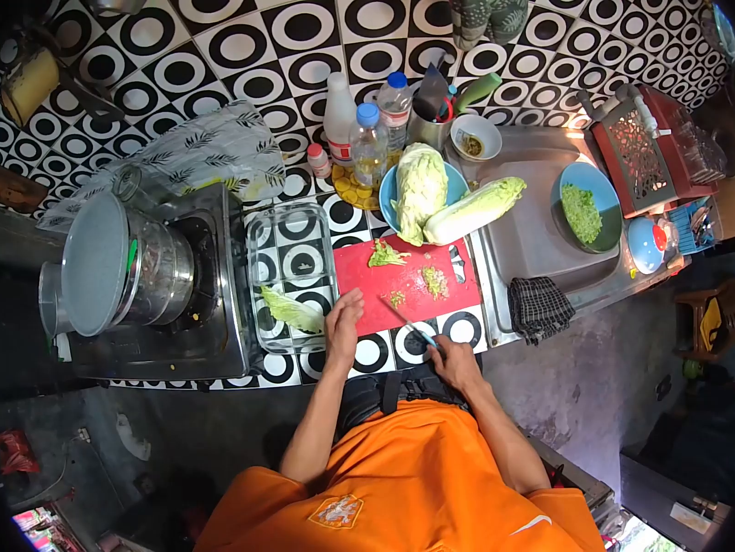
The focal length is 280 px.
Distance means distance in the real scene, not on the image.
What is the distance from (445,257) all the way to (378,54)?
404mm

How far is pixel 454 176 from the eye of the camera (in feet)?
1.679

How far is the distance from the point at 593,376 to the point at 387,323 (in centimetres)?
156.5

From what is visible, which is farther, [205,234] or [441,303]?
[441,303]

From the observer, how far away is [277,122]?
1.535 feet

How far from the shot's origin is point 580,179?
48.3 centimetres

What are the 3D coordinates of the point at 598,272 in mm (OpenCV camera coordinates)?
(617, -4, 567)

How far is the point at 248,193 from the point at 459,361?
0.562 m

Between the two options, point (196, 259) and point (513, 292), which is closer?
point (196, 259)

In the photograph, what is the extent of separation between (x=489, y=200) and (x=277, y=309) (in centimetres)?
44.7

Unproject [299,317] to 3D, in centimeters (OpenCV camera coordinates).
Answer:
(-13.7, 8.5, 56.0)

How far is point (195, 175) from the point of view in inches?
21.98

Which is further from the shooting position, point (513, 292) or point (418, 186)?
point (513, 292)

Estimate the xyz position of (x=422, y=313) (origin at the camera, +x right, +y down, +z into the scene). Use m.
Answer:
(0.108, 0.075, 0.554)

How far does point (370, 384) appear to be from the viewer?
1.583 ft

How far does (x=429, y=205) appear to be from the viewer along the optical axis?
1.539 ft

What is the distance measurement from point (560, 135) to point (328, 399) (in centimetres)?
83.8

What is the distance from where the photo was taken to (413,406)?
412mm

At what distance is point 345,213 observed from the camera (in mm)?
585

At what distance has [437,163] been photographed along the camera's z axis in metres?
0.460

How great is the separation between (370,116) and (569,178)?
0.481m
